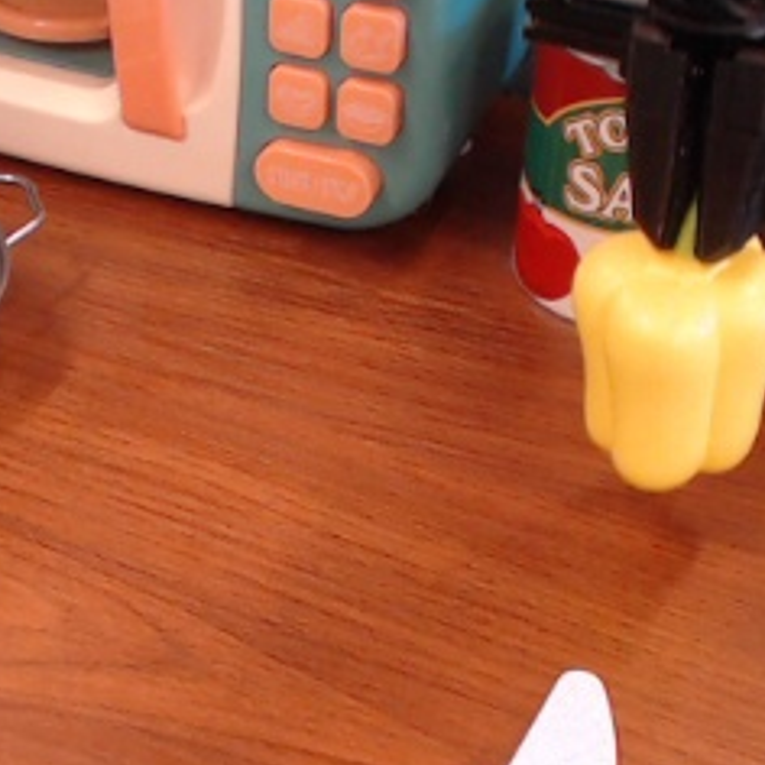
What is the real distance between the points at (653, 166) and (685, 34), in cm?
2.9
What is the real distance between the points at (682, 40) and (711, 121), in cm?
2.9
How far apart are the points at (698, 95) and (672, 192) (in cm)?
2.2
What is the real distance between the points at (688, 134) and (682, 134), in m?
0.003
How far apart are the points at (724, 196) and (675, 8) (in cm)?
4.2
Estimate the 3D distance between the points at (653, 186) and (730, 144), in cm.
2.3
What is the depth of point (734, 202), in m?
0.436
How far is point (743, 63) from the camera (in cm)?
41.7
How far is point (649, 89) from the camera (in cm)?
43.4
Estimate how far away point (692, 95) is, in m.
0.439
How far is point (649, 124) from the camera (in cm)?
43.9
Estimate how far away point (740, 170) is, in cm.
43.0
